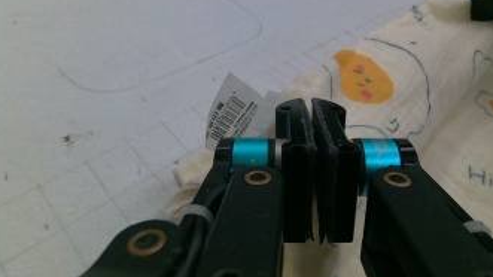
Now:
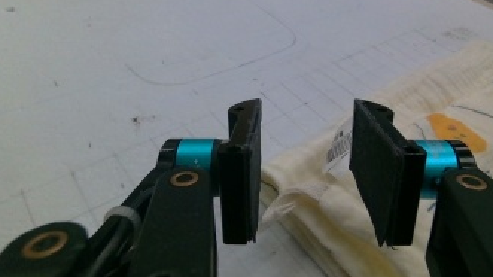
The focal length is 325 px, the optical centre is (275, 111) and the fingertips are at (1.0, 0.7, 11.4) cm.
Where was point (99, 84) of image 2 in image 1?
[23, 96]
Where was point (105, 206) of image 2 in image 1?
[22, 256]
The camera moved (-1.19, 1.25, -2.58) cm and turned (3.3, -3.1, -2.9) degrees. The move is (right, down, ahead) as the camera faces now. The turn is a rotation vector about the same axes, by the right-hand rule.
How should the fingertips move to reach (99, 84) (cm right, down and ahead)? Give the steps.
Match in image 1: (23, 96)
Lens distortion: small
Without the rotation = (23, 96) rotated by (-3.3, 3.1, 2.9) degrees = (51, 103)
Shift in x = 51 - 99 = -48 px
Pixels from centre = 51 - 275 = -224 px
Depth = (focal length * move right - pixels from centre * move ahead) / shift = (325 * (-1.19) - (-224) * (-2.58)) / (-48) = (-386.75 - 577.92) / (-48) = -964.67 / (-48) = 20.1 cm
Right of the camera = (x - centre x) * depth / focal length = (99 - 275) * 20.1 / 325 = -10.9 cm
Down from the camera = (y - centre y) * depth / focal length = (84 - 111) * 20.1 / 325 = -1.7 cm
Offset = (right, down, depth) - fingertips = (-10.9, -1.7, 20.1) - (1.0, 0.7, 11.4) = (-11.9, -2.4, 8.7) cm
Would closing now pinch that exact spot? no
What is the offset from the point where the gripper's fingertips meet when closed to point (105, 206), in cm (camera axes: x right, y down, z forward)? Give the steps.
Match in image 1: (22, 256)
Lens distortion: small
Without the rotation = (22, 256) rotated by (-3.3, 3.1, 2.9) degrees = (36, 260)
Shift in x = 36 - 105 = -69 px
Pixels from centre = 36 - 275 = -239 px
Depth = (focal length * move right - pixels from centre * move ahead) / shift = (325 * (-1.19) - (-239) * (-2.58)) / (-69) = (-386.75 - 616.62) / (-69) = -1003.37 / (-69) = 14.5 cm
Right of the camera = (x - centre x) * depth / focal length = (105 - 275) * 14.5 / 325 = -7.6 cm
Down from the camera = (y - centre y) * depth / focal length = (206 - 111) * 14.5 / 325 = 4.2 cm
Offset = (right, down, depth) - fingertips = (-7.6, 4.2, 14.5) - (1.0, 0.7, 11.4) = (-8.6, 3.5, 3.1) cm
Would closing now pinch that exact spot? no
